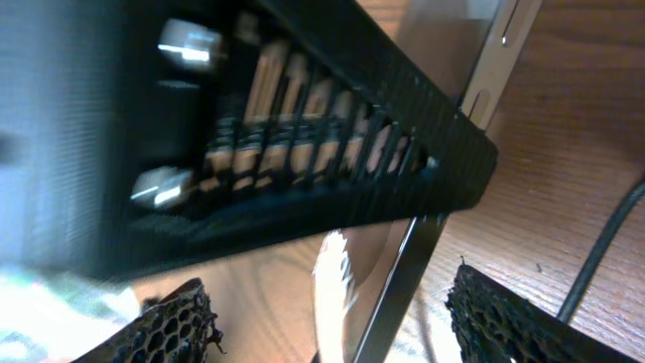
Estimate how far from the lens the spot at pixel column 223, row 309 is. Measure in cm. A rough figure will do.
38 cm
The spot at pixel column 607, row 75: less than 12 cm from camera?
No
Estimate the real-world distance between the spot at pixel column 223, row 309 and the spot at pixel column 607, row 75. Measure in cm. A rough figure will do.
39 cm
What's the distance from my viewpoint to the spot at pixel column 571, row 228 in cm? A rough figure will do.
16 cm
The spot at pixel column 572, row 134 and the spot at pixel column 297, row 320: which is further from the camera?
The spot at pixel column 297, row 320
